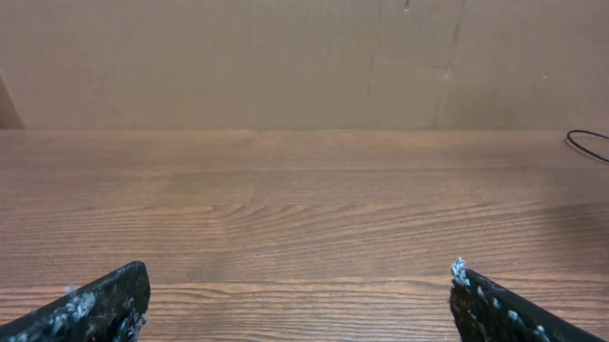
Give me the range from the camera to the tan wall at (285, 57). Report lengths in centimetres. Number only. 55.9
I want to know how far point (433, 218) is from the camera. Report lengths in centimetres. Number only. 38.4
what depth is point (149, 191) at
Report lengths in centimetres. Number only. 42.3
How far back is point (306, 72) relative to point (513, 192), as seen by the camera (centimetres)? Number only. 13.5
